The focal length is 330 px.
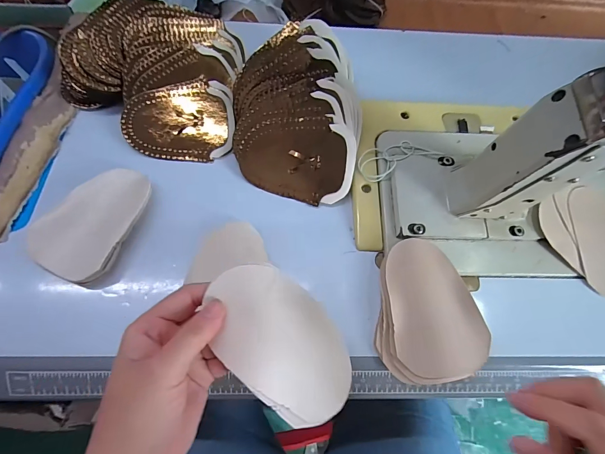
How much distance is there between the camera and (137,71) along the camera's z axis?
1.288 feet

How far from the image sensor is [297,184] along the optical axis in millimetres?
377

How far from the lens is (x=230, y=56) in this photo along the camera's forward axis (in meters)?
0.433

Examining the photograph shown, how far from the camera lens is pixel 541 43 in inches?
19.34

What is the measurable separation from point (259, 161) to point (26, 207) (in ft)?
0.847

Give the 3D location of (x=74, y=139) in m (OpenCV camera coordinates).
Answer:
(-0.277, -0.107, 0.397)

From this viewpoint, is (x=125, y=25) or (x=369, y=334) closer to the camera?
(x=369, y=334)

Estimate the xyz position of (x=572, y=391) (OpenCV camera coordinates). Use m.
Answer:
(0.153, 0.093, 0.185)

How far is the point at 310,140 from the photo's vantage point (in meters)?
0.370

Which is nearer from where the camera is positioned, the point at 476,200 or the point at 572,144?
the point at 572,144

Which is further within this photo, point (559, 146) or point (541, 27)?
point (541, 27)

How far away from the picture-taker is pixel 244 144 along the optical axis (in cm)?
37.9

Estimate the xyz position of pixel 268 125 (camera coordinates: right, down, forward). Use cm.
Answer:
(-3.9, -11.6, 37.3)

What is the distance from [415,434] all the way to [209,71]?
0.538m

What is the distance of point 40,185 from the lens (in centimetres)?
37.1

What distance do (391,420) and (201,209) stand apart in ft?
1.233

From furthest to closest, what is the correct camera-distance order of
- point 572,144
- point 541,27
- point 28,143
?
point 541,27, point 28,143, point 572,144

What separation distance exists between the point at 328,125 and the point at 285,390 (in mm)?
272

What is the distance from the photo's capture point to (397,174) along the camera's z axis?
376 mm

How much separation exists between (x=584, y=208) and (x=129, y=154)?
1.736 ft

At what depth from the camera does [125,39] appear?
392 mm

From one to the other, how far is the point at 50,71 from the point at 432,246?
21.37 inches

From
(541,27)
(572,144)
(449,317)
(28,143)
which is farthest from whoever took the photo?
(541,27)
